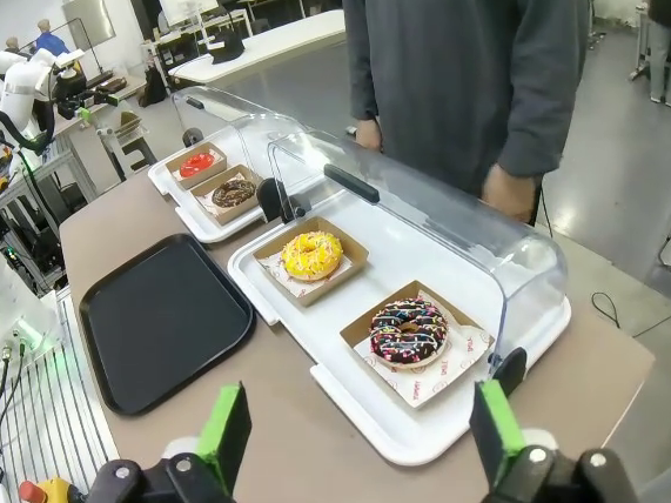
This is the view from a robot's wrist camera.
Seen from the camera, the point at (529,474) lies at a depth of nine centimetres.
Seen from the camera, the point at (210,61) lies at a depth of one hundred eighty-seven centimetres.
Seen from the camera, the point at (659,307) lies at a depth of one hundred twenty-five centimetres.
Seen from the camera, the point at (661,366) lies at a depth of one hundred nine centimetres.
Seen from the camera, the point at (511,294) lies at a depth of thirty-four centimetres.
Seen from the camera, the point at (570,80) lies at a depth of forty-nine centimetres.
From where the picture was taken, the point at (170,289) is about sixty-nine centimetres away.
Taking depth into account, the point at (661,366) and the point at (210,61) are two hundred twenty-eight centimetres apart.
